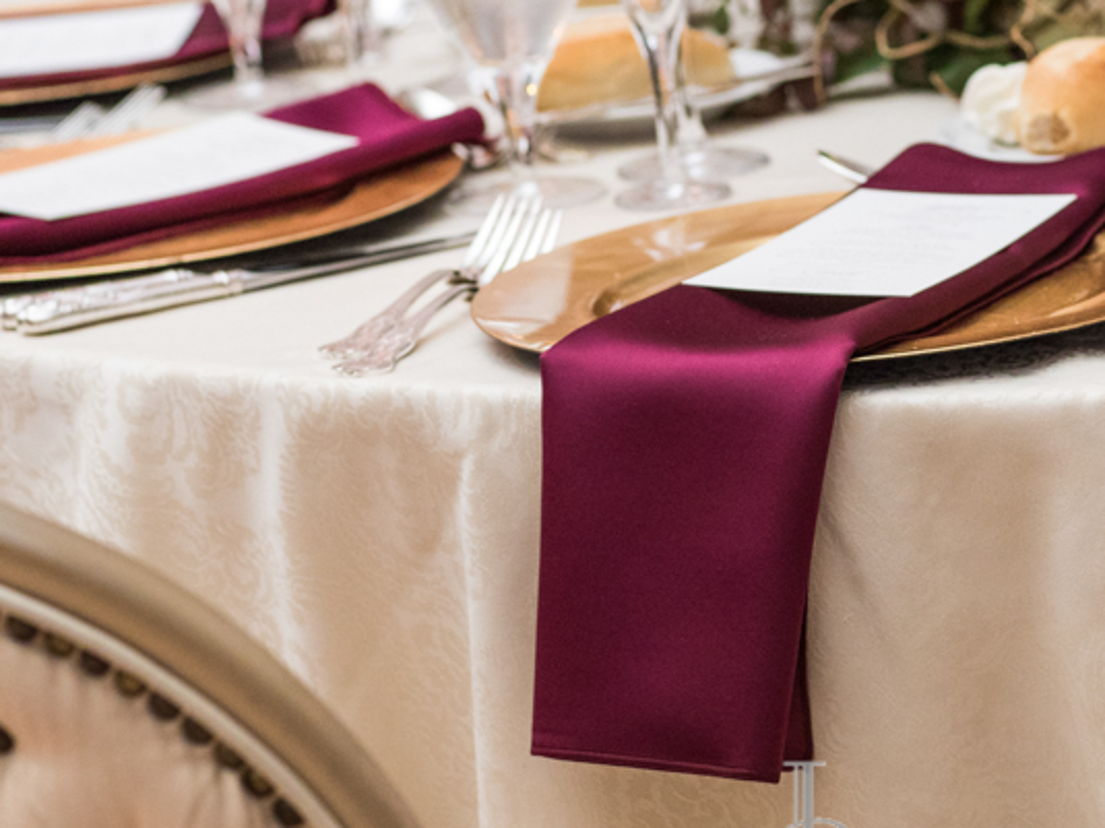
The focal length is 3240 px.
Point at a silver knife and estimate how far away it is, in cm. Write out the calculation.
Pixel: (188, 285)
Edges: (1, 316), (469, 240)
Size in pixels = √((469 - 1)² + (316 - 240)²) = 474 px
True size ≈ 19.7 cm
Depth = focal length × true size / size in pixels = 3240 × 19.7 / 474 = 134.7 cm
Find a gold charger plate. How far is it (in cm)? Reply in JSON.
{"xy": [728, 232], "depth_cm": 136.8}
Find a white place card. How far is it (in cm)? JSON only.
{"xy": [149, 168], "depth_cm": 150.3}
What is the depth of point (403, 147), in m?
1.500
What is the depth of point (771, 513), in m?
1.153
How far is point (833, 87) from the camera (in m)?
1.697
